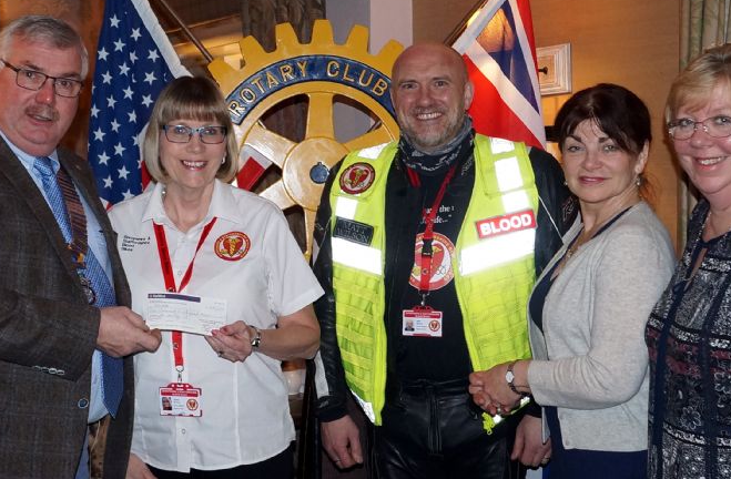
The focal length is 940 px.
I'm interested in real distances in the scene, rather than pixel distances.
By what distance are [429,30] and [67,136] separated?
2620 mm

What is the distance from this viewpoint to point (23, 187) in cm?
206

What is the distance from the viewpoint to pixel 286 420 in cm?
248

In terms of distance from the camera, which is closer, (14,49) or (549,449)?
(14,49)

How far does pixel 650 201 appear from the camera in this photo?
2425mm

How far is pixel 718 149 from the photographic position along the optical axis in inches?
70.0

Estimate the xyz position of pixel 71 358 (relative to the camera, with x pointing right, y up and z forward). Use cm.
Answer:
(-62, -25, 201)

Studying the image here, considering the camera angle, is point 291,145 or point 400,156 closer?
point 400,156

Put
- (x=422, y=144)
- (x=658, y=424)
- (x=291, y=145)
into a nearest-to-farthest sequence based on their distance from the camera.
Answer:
(x=658, y=424) < (x=422, y=144) < (x=291, y=145)

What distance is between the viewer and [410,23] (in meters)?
4.76

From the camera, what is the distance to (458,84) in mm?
2811

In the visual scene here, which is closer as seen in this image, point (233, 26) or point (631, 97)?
point (631, 97)

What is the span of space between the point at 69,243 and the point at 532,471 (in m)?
1.59

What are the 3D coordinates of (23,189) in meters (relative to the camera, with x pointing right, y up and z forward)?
(-0.74, 0.11, 2.05)

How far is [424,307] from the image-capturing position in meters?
2.57

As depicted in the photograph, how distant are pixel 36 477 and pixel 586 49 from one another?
2.70m

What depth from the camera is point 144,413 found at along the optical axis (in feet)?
7.81

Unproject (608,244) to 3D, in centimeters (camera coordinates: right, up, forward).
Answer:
(54, -1, 208)

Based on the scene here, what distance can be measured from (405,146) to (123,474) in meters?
1.19

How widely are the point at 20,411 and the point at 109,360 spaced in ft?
0.91

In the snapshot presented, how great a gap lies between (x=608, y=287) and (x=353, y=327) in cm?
90

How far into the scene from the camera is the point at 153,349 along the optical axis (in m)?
2.10

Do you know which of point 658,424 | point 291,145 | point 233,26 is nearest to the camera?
point 658,424
